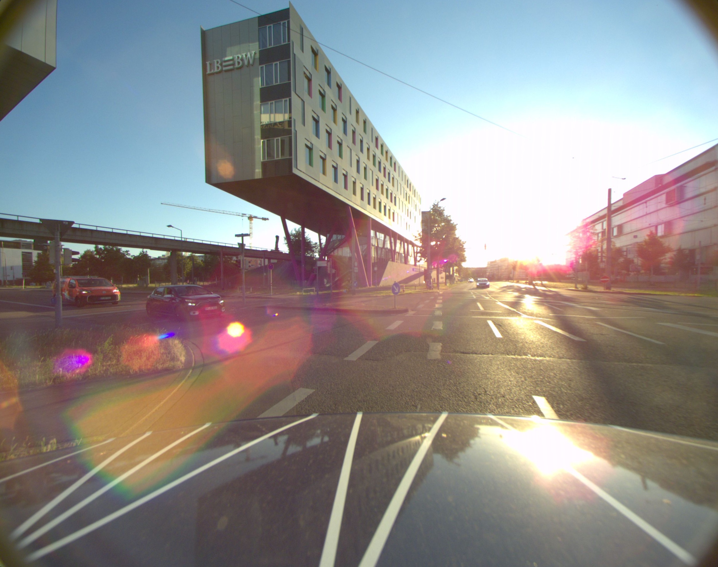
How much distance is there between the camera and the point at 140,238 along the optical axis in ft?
102

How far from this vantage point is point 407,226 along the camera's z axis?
2526 inches

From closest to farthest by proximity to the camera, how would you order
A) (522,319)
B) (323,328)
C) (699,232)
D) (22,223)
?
1. (323,328)
2. (522,319)
3. (22,223)
4. (699,232)

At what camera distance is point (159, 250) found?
113 feet

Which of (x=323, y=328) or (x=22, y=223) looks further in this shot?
(x=22, y=223)

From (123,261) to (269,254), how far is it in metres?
21.9

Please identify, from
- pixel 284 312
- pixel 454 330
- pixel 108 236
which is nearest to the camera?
pixel 454 330

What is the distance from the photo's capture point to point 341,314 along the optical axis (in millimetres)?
11784

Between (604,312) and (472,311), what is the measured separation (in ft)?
15.9

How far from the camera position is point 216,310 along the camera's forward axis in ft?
34.4

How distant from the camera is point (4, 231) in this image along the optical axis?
22207mm

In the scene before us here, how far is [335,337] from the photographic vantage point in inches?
292

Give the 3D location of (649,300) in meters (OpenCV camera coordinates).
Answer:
(16.21, 0.78, 14.13)

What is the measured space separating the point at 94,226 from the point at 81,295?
1810 centimetres

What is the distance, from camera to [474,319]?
982 cm

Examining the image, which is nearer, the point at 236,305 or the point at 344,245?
the point at 236,305

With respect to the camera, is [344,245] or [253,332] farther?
[344,245]

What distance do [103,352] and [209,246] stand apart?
125ft

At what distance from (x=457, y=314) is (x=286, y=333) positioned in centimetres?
739

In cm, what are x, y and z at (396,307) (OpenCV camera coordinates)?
(204, 122, 1435)

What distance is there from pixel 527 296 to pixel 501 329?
13162mm

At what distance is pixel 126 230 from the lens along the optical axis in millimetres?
29925

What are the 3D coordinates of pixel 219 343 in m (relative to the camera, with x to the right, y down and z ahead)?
(-3.94, 1.61, 7.07)
